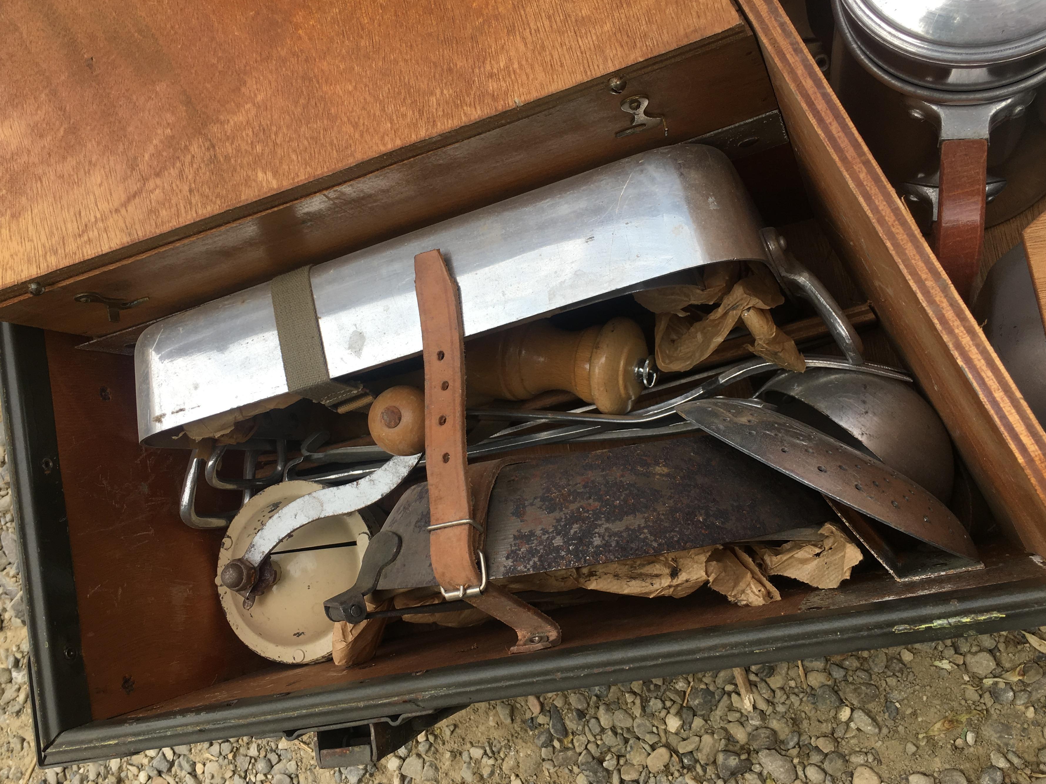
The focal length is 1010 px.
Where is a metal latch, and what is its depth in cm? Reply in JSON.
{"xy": [111, 303], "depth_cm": 61.2}
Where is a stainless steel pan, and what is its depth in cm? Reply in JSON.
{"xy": [490, 274], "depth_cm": 54.5}
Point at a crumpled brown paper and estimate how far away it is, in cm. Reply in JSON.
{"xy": [719, 323], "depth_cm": 56.7}
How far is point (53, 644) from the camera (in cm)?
60.9
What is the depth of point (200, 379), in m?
0.614
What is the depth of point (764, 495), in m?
0.542
